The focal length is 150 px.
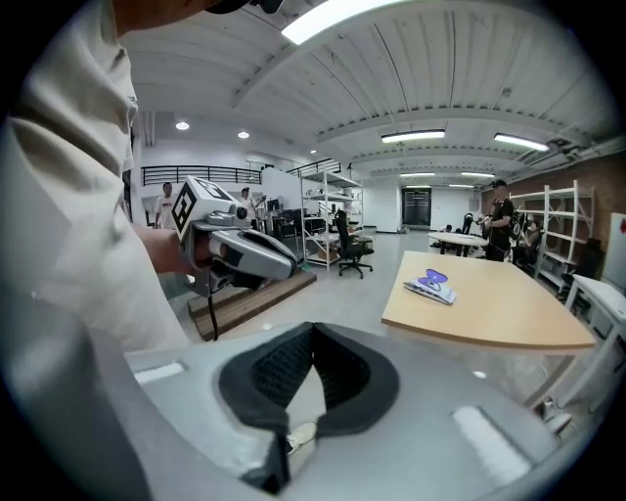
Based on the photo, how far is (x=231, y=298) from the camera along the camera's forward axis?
5.658ft

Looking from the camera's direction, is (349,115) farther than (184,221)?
Yes

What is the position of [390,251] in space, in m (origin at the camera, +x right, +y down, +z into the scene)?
(2.181, 0.058, 3.900)

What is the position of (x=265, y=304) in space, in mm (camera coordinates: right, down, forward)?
(-612, 694, 1741)

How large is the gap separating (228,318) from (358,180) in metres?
6.496

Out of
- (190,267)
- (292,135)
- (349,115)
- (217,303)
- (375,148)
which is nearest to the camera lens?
(190,267)

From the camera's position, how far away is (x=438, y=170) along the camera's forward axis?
13.783 feet

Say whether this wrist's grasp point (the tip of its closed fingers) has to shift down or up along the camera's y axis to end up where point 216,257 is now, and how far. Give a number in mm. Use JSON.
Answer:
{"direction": "up", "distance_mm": 43}

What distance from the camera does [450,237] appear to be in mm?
1857

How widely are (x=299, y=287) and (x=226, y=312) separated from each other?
1.084 m

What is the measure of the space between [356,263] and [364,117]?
2881mm

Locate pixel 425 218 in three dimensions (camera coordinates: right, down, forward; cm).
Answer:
(513.9, -143.5, 572.1)

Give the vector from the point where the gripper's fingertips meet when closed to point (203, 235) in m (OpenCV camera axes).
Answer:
(-0.132, -0.072, 0.054)

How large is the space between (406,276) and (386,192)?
631.8 cm

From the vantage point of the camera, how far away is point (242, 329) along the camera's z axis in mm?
1404

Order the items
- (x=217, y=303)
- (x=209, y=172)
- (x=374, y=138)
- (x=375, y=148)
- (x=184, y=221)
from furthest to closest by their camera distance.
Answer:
(x=209, y=172)
(x=375, y=148)
(x=374, y=138)
(x=217, y=303)
(x=184, y=221)

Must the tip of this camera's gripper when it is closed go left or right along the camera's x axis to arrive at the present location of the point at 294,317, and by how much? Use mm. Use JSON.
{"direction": "left", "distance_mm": 216}

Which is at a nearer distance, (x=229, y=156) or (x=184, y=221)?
(x=184, y=221)

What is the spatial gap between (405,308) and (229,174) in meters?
9.001

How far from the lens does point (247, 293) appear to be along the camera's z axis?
190.6cm

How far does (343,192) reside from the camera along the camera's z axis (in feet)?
14.371

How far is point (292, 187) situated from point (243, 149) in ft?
13.093

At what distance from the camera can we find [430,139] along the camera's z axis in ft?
8.312

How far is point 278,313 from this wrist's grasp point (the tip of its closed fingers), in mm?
1792

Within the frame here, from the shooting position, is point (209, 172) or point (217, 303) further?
point (209, 172)

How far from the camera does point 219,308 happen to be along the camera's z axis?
157.6 cm

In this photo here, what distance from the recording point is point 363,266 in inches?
109.98
